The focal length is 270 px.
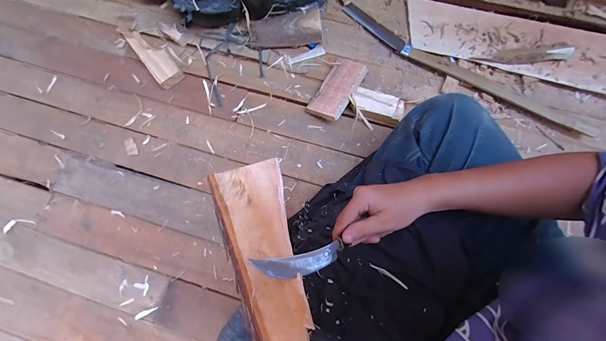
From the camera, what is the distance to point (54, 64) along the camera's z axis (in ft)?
2.219

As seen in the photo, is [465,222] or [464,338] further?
[465,222]

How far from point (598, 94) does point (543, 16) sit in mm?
210

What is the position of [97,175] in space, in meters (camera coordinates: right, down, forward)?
(-0.471, 0.012, 0.614)

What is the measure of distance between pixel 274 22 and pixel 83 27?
1.648 feet

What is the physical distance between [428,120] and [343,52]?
0.341 metres

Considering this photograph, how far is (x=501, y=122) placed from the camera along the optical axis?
1.978ft

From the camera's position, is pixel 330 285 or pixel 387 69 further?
pixel 387 69

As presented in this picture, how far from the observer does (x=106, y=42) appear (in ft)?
2.244

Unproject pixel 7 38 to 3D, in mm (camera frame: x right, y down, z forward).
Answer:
(-773, -345, 700)

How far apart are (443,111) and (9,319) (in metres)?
0.931

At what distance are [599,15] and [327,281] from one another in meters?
0.827

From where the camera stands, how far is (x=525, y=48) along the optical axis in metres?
0.598

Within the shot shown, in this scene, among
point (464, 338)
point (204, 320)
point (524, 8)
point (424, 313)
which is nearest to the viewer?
point (464, 338)

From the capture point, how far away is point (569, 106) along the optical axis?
59.1cm

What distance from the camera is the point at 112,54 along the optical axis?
2.209 feet

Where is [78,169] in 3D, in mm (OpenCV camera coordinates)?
(-521, -2, 621)

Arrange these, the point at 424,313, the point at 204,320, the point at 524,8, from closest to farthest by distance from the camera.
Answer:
the point at 424,313
the point at 204,320
the point at 524,8

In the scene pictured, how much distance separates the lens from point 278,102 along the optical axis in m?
0.633

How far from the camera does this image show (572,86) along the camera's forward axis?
58.9 centimetres

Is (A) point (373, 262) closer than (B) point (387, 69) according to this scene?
Yes

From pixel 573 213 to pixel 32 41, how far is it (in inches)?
45.42

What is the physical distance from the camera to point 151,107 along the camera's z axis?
648 mm
